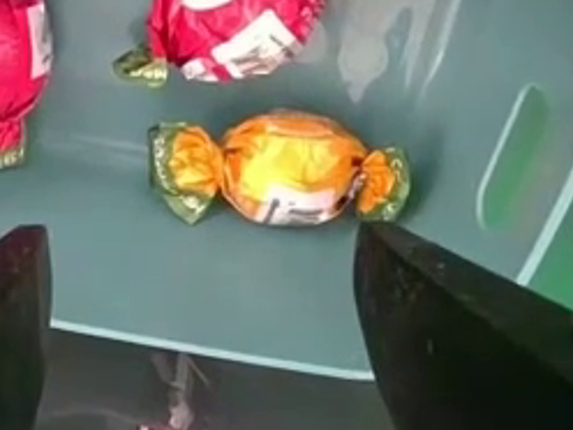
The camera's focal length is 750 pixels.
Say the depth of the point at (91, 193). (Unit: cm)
20.2 cm from the camera.

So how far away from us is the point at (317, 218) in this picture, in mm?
196 mm.

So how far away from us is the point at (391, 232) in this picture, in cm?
Looks like 10.5 cm.

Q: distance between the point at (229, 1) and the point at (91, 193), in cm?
It's about 6.9 cm.

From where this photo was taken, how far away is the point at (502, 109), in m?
0.175 m or so.

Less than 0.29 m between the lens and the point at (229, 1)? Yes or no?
yes

